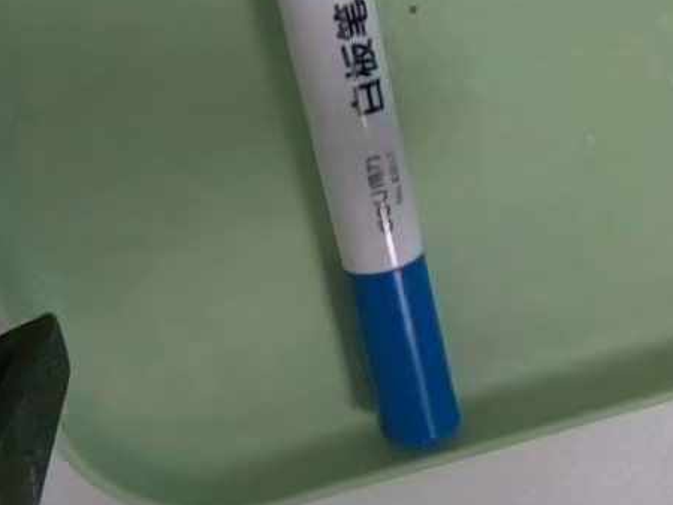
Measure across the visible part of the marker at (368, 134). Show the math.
True span ≈ 1.5 cm
Edges: (315, 147), (398, 128)
Span in pixels = √((398 - 315)² + (147 - 128)²) = 85 px
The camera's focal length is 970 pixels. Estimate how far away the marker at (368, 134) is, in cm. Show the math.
Distance = focal length · true span / span in pixels = 970 · 1.5 / 85 = 17.1 cm
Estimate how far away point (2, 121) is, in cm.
17.2
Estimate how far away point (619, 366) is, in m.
0.21
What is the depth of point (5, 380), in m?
0.11
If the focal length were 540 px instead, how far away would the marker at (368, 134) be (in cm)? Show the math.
Distance = focal length · true span / span in pixels = 540 · 1.5 / 85 = 9.5 cm
